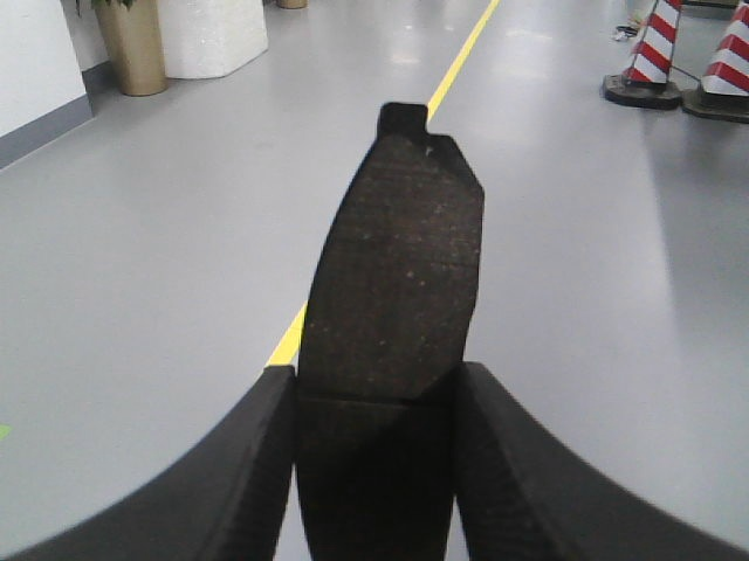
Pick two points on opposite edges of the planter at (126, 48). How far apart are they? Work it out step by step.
Physical size ≈ 25.1 cm
Endpoints: (107, 51), (160, 44)
Size in pixels = sqrt((160 - 107)^2 + (51 - 44)^2) = 53 px
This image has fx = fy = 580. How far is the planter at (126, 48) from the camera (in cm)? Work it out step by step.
Depth = focal length * physical size / size in pixels = 580 * 25.1 / 53 = 274.7 cm
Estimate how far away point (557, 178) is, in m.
2.37
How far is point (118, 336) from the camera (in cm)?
156.0
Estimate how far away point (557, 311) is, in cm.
169.4
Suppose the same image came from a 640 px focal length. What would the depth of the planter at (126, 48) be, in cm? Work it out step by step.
Depth = focal length * physical size / size in pixels = 640 * 25.1 / 53 = 303.1 cm
